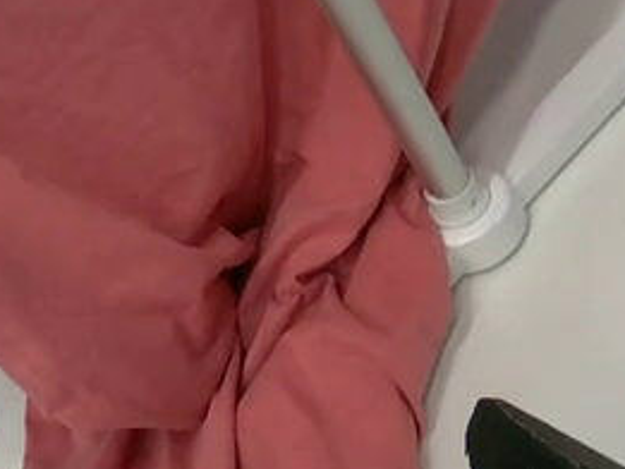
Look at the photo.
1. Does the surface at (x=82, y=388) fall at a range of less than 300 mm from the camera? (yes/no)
No.
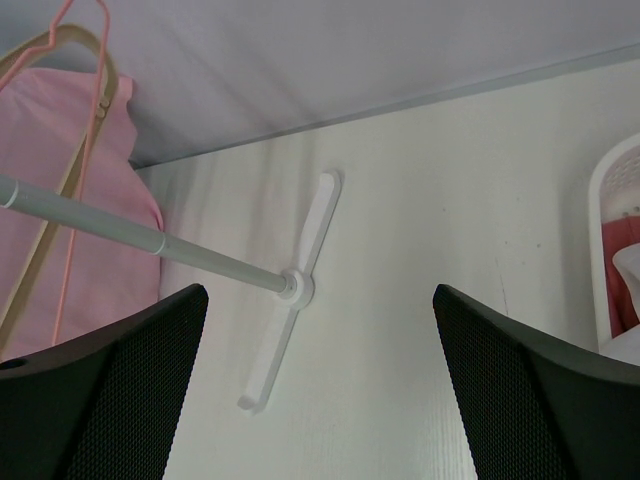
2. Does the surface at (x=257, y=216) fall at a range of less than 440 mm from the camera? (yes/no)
No.
